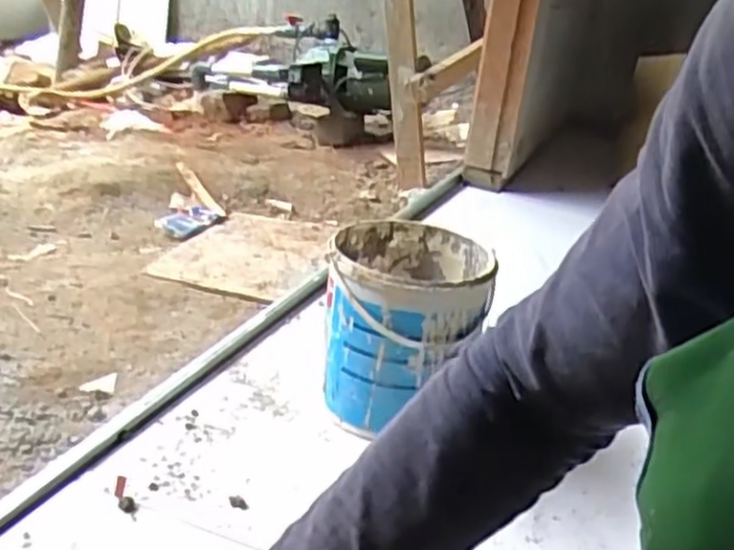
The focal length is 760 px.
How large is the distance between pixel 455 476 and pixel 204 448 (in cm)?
42.7

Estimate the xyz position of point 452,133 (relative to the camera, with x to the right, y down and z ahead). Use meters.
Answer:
(0.283, -0.465, 2.460)

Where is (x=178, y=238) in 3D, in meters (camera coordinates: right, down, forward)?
(-0.355, -0.070, 1.485)

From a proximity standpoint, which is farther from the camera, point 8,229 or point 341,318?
point 8,229

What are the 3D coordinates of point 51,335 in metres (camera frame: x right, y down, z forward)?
(-0.432, 0.083, 1.093)

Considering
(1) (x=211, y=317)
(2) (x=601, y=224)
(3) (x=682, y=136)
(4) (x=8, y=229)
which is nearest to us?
(3) (x=682, y=136)

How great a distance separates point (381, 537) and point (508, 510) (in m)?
0.07

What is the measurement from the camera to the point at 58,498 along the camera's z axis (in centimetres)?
69.7

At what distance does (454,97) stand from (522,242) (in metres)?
1.20

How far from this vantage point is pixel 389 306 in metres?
0.75

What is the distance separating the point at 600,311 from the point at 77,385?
0.82 m

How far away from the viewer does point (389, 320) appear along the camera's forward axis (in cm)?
75.7

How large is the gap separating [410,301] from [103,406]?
1.473 ft

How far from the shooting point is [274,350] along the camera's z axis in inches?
38.56

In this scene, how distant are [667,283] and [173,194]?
1.49 meters

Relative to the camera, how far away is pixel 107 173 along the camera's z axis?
168.0cm

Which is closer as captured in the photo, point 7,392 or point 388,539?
point 388,539

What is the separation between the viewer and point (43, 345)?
106.4 cm

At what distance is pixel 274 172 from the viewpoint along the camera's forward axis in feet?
6.29

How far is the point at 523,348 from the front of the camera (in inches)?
14.92

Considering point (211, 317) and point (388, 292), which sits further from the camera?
point (211, 317)

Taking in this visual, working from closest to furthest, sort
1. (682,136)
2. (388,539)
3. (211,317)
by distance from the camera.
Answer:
(682,136), (388,539), (211,317)

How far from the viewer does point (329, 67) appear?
7.294ft
